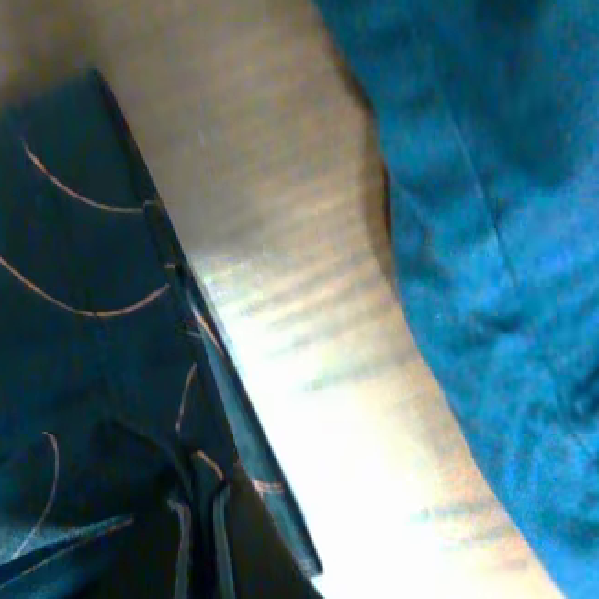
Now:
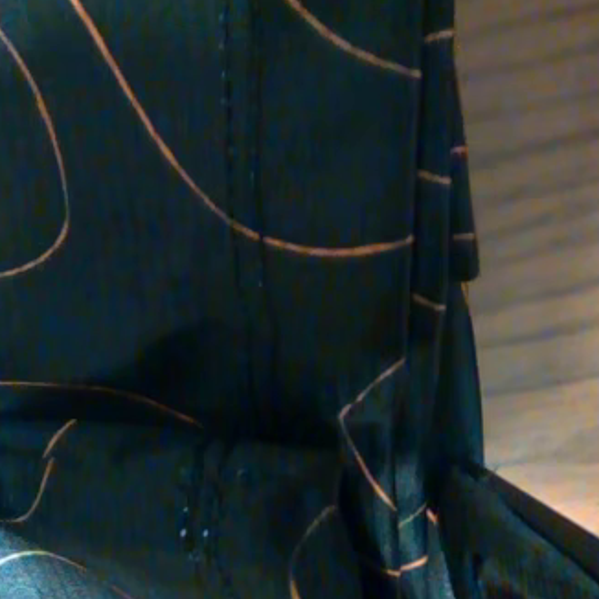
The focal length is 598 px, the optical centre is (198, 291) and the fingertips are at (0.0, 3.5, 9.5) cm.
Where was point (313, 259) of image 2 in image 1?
[126, 315]
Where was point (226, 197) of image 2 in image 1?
[70, 299]
